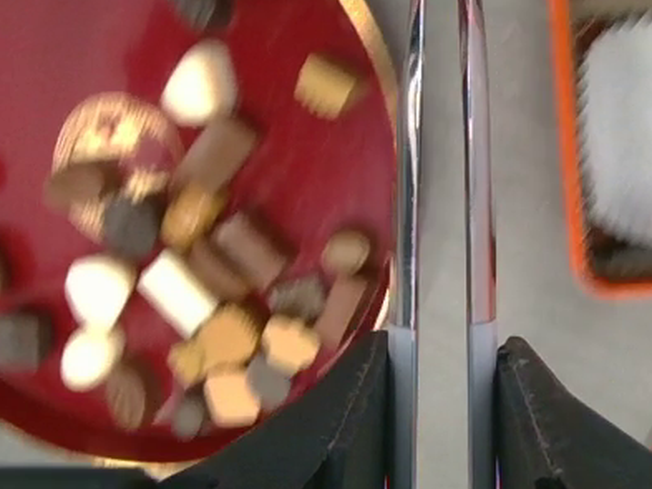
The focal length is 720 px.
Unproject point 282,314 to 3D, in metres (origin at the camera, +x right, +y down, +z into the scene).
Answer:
(-0.019, 0.034, 0.356)

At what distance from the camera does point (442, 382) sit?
308 mm

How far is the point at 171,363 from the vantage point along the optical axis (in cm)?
39.4

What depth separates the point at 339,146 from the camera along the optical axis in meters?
0.336

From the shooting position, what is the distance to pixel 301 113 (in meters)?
0.338

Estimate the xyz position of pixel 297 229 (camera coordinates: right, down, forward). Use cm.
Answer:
(-1.2, -0.7, 35.2)

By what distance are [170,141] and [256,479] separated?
30.3 centimetres

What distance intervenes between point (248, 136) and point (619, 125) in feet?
0.531

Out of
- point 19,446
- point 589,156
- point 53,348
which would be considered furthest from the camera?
point 19,446

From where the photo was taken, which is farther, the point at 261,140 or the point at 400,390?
the point at 261,140

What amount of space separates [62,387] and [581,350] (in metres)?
0.279

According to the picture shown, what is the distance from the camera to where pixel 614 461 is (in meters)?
0.076

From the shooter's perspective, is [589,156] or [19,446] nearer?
[589,156]

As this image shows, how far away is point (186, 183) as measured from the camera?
0.362m

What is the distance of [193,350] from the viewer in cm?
36.9

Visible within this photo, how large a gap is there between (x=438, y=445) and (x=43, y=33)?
26.9cm

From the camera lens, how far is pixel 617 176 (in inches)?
11.30

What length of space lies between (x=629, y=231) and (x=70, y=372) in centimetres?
29.2

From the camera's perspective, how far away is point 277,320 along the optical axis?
0.352m

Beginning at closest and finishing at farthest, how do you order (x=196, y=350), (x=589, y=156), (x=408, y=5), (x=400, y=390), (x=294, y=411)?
(x=294, y=411), (x=400, y=390), (x=589, y=156), (x=408, y=5), (x=196, y=350)

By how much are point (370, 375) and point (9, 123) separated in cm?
33.0

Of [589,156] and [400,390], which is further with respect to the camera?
[589,156]

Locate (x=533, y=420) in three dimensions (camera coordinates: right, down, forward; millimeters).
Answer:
(27, 23, 91)
